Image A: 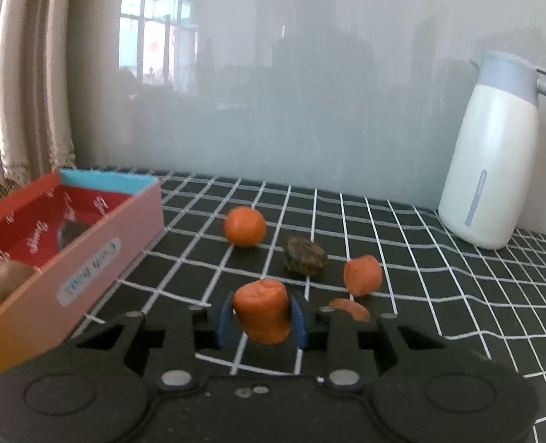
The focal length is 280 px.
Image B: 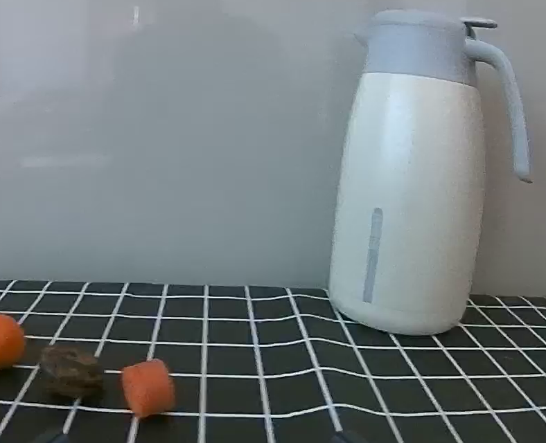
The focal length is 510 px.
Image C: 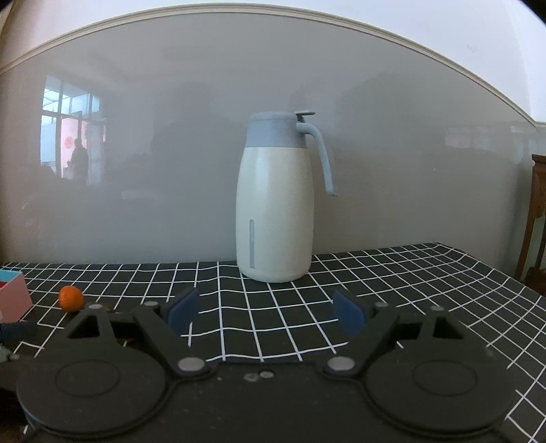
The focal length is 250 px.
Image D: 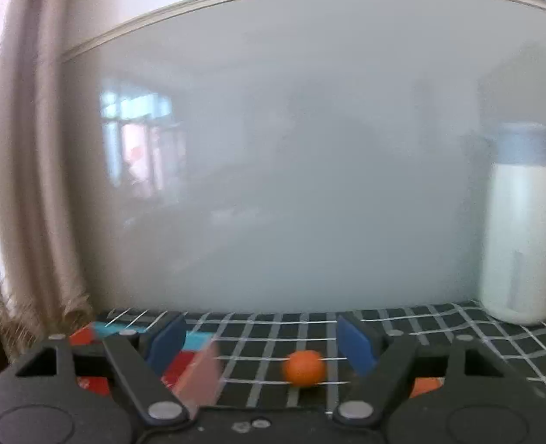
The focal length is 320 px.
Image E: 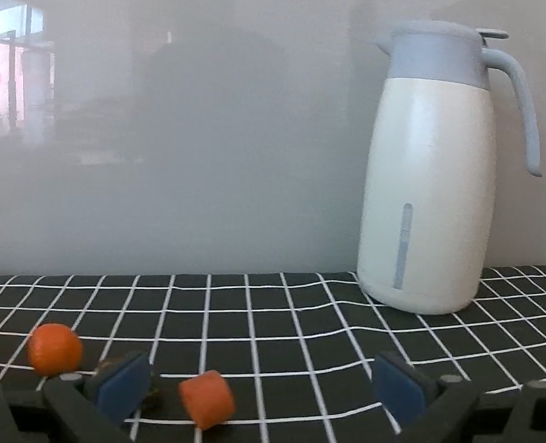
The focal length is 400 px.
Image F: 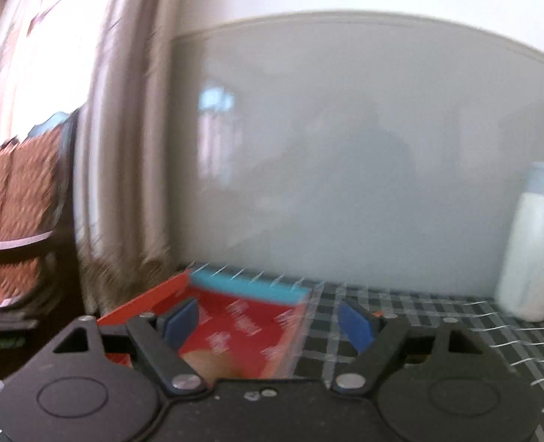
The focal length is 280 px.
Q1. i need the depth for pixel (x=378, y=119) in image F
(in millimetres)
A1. About 461 mm.

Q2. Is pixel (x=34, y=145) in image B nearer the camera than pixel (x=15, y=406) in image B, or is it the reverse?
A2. Pixel (x=15, y=406) in image B.

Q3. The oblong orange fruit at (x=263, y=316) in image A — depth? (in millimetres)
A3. About 112 mm.

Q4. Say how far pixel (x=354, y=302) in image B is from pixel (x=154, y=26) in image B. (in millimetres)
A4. About 318 mm.

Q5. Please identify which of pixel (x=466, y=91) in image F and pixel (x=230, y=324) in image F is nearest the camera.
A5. Pixel (x=230, y=324) in image F.

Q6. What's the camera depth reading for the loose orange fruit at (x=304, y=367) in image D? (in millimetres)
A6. About 283 mm.

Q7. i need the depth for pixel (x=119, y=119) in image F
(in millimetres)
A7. About 488 mm.

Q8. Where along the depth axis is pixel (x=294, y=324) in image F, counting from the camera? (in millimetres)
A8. About 252 mm.

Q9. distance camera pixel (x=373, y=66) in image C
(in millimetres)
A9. About 460 mm.

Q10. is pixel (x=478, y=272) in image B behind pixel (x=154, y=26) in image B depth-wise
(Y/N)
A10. Y.

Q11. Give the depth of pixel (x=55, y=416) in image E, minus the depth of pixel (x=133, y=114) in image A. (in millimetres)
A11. -389 mm.

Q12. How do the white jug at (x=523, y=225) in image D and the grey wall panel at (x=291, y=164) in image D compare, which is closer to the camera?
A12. The white jug.

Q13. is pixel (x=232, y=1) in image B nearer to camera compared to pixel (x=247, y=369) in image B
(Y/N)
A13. N.

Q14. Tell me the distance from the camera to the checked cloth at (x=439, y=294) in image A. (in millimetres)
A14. About 230 mm.

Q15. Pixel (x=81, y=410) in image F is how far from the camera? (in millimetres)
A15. About 36 mm.

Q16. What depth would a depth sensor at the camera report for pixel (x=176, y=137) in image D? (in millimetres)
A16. About 505 mm.

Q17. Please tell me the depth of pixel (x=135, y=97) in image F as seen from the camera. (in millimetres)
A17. About 515 mm.

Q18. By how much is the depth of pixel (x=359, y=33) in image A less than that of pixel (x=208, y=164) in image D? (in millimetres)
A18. 161 mm.

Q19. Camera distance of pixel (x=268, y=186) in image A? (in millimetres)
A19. About 423 mm.

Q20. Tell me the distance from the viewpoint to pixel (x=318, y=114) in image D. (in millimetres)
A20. About 463 mm.

